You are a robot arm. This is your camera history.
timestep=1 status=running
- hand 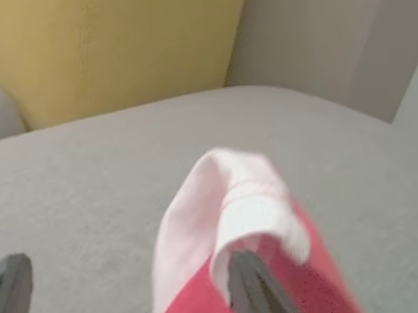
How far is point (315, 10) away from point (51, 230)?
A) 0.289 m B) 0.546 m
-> B
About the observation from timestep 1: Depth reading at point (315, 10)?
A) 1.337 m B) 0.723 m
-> B
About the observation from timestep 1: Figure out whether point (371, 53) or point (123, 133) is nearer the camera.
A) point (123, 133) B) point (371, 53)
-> A
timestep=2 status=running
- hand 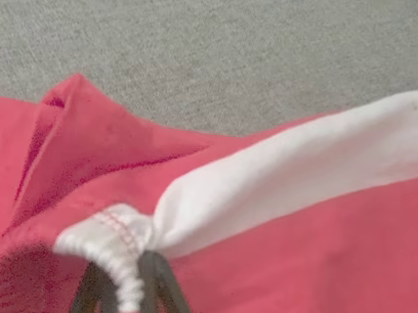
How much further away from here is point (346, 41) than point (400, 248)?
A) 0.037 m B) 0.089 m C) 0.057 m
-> B
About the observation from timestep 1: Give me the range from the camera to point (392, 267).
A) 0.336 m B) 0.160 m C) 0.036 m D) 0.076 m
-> A
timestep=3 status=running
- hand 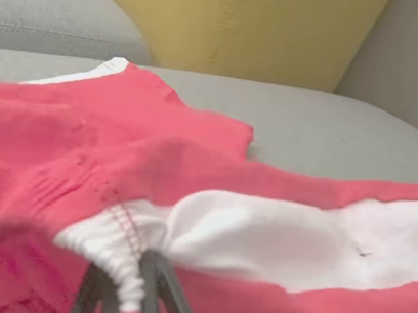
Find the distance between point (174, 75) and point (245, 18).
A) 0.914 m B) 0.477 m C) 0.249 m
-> C
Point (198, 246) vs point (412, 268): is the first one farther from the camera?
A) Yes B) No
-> B
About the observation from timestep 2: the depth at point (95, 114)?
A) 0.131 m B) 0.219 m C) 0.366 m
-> A
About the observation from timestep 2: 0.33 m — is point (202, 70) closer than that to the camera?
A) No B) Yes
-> B
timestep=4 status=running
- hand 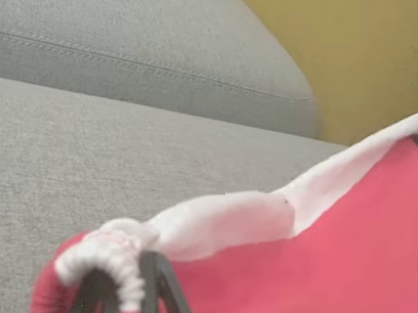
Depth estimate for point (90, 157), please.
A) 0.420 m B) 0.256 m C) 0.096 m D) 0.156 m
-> B
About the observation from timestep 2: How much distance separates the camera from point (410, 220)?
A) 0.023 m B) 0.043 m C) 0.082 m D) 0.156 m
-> D
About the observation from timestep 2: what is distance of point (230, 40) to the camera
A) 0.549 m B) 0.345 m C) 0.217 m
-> C
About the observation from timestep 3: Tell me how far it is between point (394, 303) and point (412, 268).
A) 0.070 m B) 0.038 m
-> B
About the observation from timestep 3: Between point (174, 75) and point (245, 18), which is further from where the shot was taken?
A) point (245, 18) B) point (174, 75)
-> A
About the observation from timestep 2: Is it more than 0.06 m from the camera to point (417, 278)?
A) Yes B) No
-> A
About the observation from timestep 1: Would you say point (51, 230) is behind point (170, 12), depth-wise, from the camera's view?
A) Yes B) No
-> B
